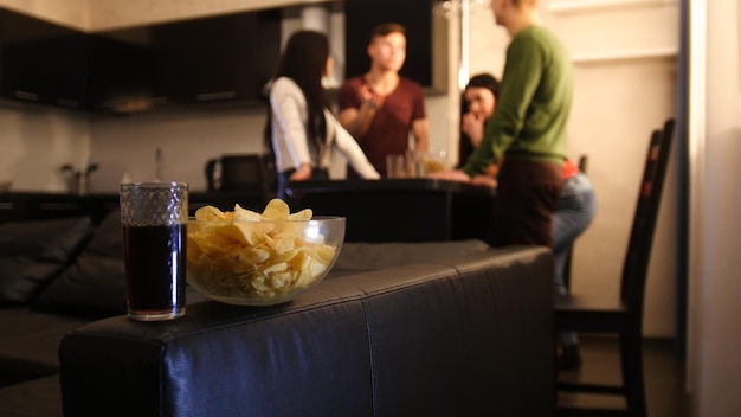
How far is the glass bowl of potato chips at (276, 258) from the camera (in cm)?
81.9
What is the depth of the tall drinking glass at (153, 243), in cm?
74.7
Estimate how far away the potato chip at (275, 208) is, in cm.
88.3
